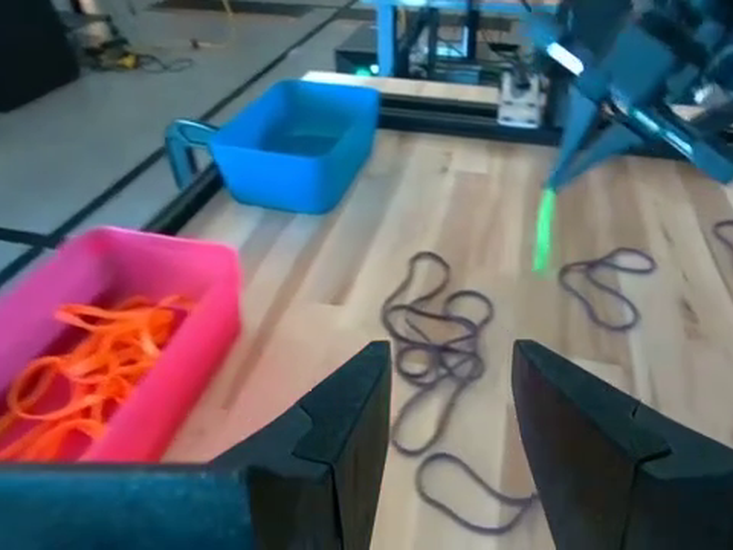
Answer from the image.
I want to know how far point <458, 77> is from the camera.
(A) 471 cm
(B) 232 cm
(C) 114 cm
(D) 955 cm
(B)
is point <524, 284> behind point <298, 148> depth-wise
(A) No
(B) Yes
(A)
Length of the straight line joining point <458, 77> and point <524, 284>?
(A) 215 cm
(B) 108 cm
(A)
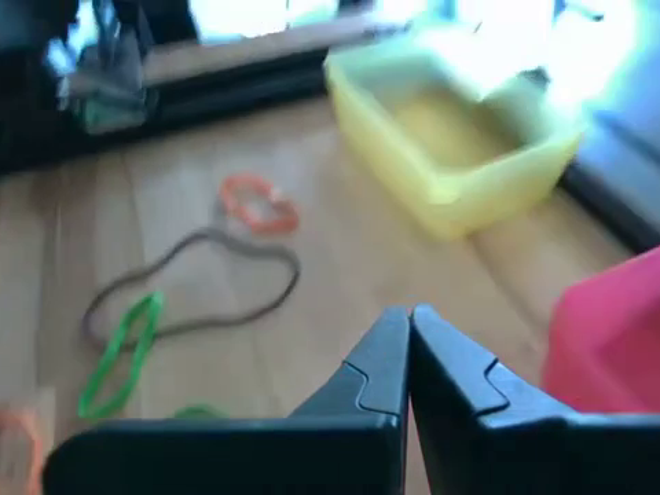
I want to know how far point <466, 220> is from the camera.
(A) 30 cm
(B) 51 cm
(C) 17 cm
(A)
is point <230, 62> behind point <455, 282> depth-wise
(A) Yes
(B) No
(A)
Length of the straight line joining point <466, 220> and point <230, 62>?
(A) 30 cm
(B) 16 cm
(A)
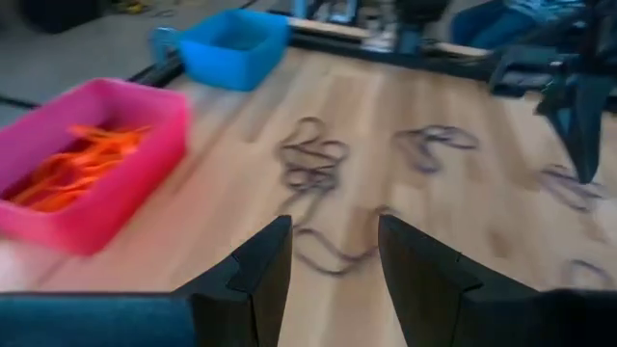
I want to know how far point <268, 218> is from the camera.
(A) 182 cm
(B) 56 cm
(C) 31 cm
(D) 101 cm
(C)
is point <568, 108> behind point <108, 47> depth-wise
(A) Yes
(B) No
(B)
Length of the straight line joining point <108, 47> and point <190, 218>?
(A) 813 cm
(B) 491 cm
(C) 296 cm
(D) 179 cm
(C)
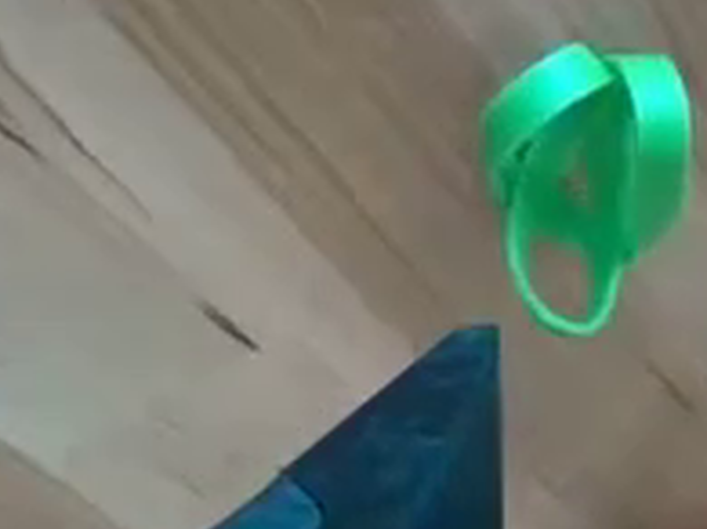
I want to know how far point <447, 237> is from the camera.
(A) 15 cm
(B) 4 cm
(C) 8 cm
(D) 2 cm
(A)
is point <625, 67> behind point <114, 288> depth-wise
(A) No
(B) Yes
(A)
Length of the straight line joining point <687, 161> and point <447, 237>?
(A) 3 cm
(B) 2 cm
(A)
